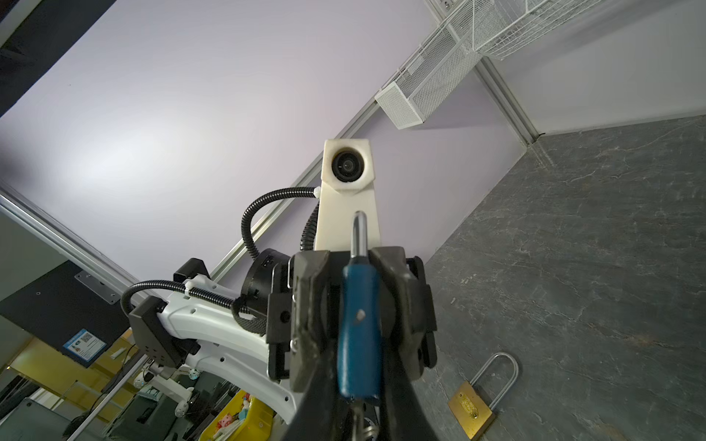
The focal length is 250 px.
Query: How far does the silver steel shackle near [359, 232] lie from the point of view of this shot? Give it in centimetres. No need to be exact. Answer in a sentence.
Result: Measured from the camera, the silver steel shackle near [359, 232] is 9cm away.
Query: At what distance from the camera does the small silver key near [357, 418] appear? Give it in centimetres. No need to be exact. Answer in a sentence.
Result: The distance from the camera to the small silver key near [357, 418] is 6cm.
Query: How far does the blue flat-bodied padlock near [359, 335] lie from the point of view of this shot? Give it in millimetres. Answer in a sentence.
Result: The blue flat-bodied padlock near [359, 335] sits 70mm from the camera.
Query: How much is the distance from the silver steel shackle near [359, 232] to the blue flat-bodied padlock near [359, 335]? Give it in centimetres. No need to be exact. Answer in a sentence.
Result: Measured point to point, the silver steel shackle near [359, 232] and the blue flat-bodied padlock near [359, 335] are 4cm apart.
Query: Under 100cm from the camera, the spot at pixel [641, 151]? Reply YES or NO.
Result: YES
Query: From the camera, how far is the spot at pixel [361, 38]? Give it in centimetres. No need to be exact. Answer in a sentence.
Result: From where the picture was taken, the spot at pixel [361, 38] is about 63cm away.
